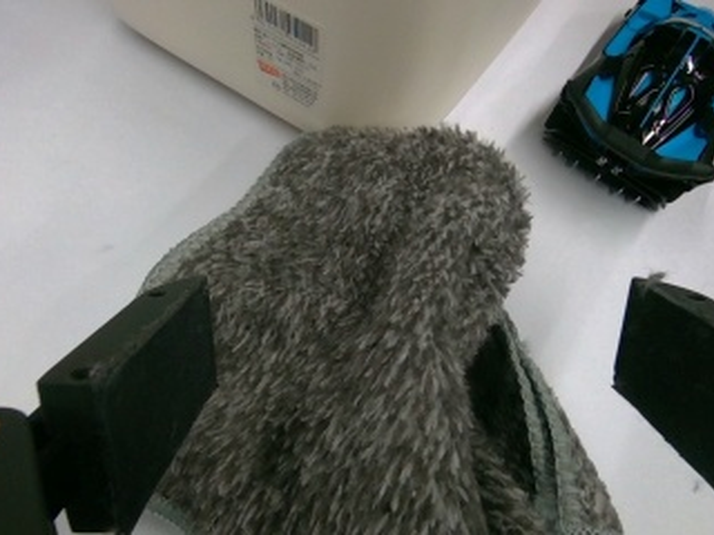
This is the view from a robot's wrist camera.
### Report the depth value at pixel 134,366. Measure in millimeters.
69 millimeters

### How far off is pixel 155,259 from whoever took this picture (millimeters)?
181 millimeters

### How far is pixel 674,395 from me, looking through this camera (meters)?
0.08 meters

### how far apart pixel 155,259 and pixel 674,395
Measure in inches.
7 inches

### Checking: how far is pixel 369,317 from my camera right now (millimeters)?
117 millimeters

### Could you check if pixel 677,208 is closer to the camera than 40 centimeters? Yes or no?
yes

